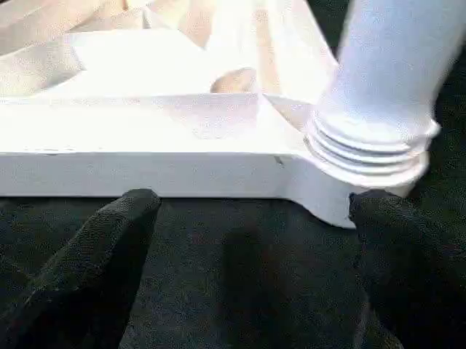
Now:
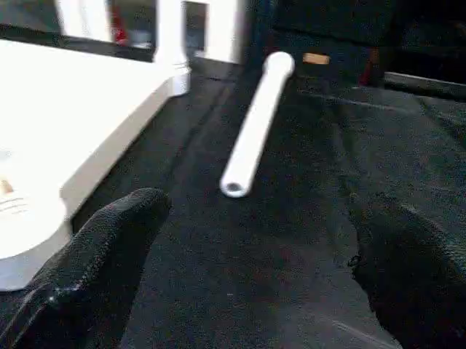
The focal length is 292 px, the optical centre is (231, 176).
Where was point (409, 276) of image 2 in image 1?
on the gripper
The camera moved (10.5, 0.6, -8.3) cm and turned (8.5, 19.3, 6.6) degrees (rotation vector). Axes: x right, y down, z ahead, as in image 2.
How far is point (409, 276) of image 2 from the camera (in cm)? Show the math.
Match in image 1: it moves with the camera, so can't triangulate
Estimated depth: about 7.0 cm
